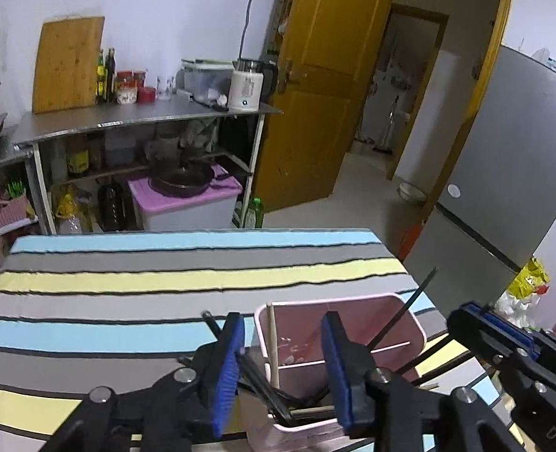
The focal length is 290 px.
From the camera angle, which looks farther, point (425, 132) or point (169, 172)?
point (425, 132)

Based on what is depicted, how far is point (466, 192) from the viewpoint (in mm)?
993

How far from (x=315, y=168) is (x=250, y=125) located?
0.69m

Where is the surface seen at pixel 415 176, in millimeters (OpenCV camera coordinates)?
(1471, -546, 2822)

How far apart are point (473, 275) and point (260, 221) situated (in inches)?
44.94

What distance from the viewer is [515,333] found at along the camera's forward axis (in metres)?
0.11

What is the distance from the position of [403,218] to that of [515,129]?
162.5 centimetres

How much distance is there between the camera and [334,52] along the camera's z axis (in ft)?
4.77

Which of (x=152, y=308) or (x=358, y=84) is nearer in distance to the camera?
(x=152, y=308)

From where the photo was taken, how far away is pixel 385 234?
203.6cm

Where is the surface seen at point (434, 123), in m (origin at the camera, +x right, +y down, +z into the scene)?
(1.574, -1.067, 2.490)

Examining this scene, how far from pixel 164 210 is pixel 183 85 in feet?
2.25

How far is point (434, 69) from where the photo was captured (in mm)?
2291

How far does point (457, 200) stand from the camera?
1.03m

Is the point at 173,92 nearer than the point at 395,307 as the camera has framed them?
No

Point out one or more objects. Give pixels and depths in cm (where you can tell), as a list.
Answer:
- pale wooden chopstick [272,346]: 18.9 cm
- striped tablecloth [173,289]: 38.1 cm
- pink basket [398,306]

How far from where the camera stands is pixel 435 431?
59 mm

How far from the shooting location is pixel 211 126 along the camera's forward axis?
1.47 m
